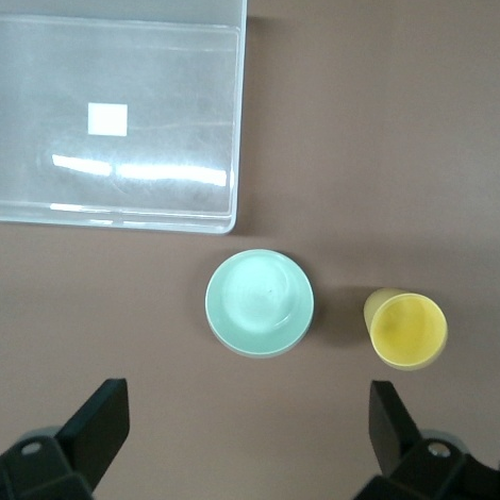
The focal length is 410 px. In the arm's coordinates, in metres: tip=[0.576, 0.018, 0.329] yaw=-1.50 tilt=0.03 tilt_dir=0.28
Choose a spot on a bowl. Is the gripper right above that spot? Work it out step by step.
Bowl: at (260, 301)
Going straight down, the gripper lands at: (268, 284)
Gap right in the image ≈ -0.010 m
Gap up in the image ≈ -0.020 m
Image right, in the arm's axes = (cos(yaw), sin(yaw)) = (cos(-1.50), sin(-1.50)) = (0.071, -0.997)
Image up, in the arm's axes = (-sin(yaw), cos(yaw)) = (0.997, 0.071)
Move = gap right * image right + gap up * image up = -0.010 * (0.071, -0.997) + (-0.020) * (0.997, 0.071) = (-0.021, 0.009) m
New position = tip + move = (0.576, 0.018) + (-0.021, 0.009) = (0.555, 0.027) m
Distance to move = sqrt((-0.021)^2 + 0.009^2) = 0.023 m
Lined up (within 0.02 m)? 0.023 >= 0.02, so no
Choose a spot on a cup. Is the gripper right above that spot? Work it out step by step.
Cup: at (406, 330)
Going straight down, the gripper lands at: (268, 284)
Gap right in the image ≈ 0.161 m
Gap up in the image ≈ -0.054 m
Image right, in the arm's axes = (cos(yaw), sin(yaw)) = (cos(-1.50), sin(-1.50)) = (0.071, -0.997)
Image up, in the arm's axes = (-sin(yaw), cos(yaw)) = (0.997, 0.071)
Move = gap right * image right + gap up * image up = 0.161 * (0.071, -0.997) + (-0.054) * (0.997, 0.071) = (-0.042, -0.164) m
New position = tip + move = (0.576, 0.018) + (-0.042, -0.164) = (0.534, -0.146) m
Distance to move = sqrt((-0.042)^2 + (-0.164)^2) = 0.169 m
Lined up (within 0.02 m)? 0.169 >= 0.02, so no
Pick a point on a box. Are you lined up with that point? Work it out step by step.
Box: at (177, 106)
Going straight down, the gripper lands at: (268, 284)
Gap right in the image ≈ -0.101 m
Gap up in the image ≈ 0.209 m
Image right, in the arm's axes = (cos(yaw), sin(yaw)) = (cos(-1.50), sin(-1.50)) = (0.071, -0.997)
Image up, in the arm's axes = (-sin(yaw), cos(yaw)) = (0.997, 0.071)
Move = gap right * image right + gap up * image up = -0.101 * (0.071, -0.997) + 0.209 * (0.997, 0.071) = (0.201, 0.116) m
New position = tip + move = (0.576, 0.018) + (0.201, 0.116) = (0.777, 0.134) m
Distance to move = sqrt(0.201^2 + 0.116^2) = 0.232 m
Lined up (within 0.02 m)? 0.232 >= 0.02, so no
